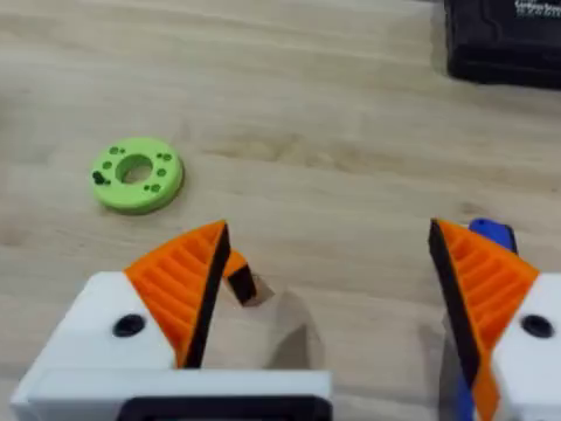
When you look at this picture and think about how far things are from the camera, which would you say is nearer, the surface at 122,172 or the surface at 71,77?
the surface at 122,172
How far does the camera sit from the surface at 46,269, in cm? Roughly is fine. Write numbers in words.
forty-three centimetres
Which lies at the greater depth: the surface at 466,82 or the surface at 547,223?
the surface at 466,82
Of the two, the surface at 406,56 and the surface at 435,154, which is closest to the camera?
the surface at 435,154
